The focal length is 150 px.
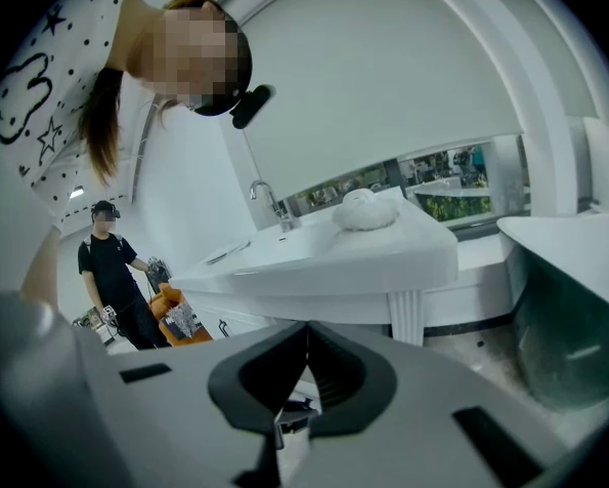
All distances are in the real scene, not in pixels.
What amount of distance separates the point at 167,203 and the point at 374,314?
7.243 feet

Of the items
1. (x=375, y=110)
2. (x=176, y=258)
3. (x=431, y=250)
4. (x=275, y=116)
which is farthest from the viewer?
(x=176, y=258)

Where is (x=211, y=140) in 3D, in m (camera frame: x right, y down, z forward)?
(-0.612, -0.665, 0.812)

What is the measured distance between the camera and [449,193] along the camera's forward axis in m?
0.962

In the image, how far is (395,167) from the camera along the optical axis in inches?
25.07

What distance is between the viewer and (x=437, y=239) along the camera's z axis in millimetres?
119

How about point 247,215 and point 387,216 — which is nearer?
point 387,216

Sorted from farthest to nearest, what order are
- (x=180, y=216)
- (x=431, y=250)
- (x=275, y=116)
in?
(x=180, y=216) > (x=275, y=116) > (x=431, y=250)

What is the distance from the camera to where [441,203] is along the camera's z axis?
1.047 m

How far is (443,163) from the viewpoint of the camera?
0.932 meters

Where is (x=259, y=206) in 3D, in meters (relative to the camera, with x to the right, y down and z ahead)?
(-0.287, -0.237, 0.950)

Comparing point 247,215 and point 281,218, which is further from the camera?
point 247,215

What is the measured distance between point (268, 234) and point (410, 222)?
0.723 metres

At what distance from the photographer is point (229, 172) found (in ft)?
2.751

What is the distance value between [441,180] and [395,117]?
0.903m

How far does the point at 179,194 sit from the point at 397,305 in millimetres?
1785

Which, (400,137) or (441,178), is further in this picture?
(441,178)

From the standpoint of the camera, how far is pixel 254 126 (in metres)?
0.830

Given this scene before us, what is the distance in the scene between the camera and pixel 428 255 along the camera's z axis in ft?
0.379

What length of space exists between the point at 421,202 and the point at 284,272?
1566 mm

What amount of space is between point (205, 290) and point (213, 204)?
85.3cm

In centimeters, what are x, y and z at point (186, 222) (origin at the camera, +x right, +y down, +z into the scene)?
(-117.3, -20.4, 133.2)

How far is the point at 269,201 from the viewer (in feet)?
3.331
